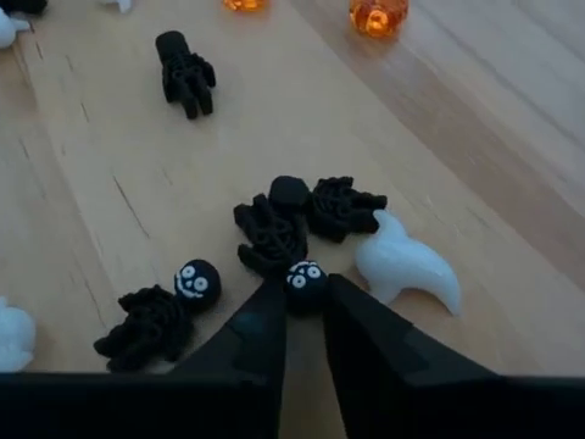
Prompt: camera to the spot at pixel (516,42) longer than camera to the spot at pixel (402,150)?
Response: yes

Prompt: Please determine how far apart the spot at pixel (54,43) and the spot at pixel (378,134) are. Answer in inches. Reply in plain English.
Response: Around 5.2 in, point to point.

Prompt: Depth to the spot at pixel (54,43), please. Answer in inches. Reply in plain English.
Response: The camera is 5.9 in from the spot at pixel (54,43).

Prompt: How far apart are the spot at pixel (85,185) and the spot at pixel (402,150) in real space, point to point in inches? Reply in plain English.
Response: roughly 4.2 in

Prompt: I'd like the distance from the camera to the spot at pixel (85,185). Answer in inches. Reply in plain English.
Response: Looks like 4.8 in.

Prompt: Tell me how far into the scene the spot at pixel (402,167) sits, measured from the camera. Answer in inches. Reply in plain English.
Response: Maybe 5.4 in.

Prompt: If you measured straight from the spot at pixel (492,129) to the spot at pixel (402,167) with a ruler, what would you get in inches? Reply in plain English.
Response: I get 1.6 in.

